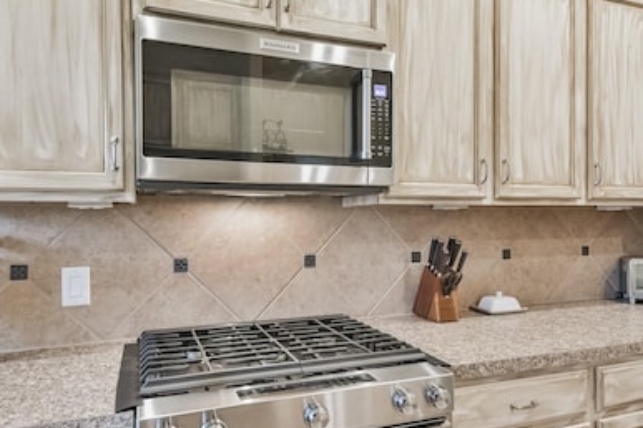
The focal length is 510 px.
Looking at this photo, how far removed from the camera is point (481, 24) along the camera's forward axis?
1881 millimetres

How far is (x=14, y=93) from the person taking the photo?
1335 mm

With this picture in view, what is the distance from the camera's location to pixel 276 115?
1.57 meters

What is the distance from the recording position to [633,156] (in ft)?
7.13

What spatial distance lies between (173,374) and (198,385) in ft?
0.30

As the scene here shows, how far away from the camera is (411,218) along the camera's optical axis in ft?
7.08

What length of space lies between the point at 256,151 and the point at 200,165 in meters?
0.17

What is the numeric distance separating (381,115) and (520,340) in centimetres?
88

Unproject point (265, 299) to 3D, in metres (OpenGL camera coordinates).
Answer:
(-0.21, -0.32, -1.92)

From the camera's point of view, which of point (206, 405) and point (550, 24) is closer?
point (206, 405)

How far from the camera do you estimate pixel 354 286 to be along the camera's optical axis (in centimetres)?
206

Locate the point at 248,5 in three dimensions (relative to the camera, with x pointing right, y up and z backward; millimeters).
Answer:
(-221, 627, -1543)

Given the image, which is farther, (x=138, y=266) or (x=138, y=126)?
(x=138, y=266)

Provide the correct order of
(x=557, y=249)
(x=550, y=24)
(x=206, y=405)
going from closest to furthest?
(x=206, y=405)
(x=550, y=24)
(x=557, y=249)

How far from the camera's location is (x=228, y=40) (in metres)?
1.50

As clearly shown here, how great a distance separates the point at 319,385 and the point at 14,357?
95 cm

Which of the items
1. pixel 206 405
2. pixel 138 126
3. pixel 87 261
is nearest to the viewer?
pixel 206 405

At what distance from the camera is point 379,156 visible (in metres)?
1.68

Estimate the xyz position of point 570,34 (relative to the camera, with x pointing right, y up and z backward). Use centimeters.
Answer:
(99, 71, -205)

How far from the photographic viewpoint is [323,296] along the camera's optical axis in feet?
6.60

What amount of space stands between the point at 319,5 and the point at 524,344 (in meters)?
1.27

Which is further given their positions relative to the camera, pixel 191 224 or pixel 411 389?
pixel 191 224

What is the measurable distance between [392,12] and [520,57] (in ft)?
1.85
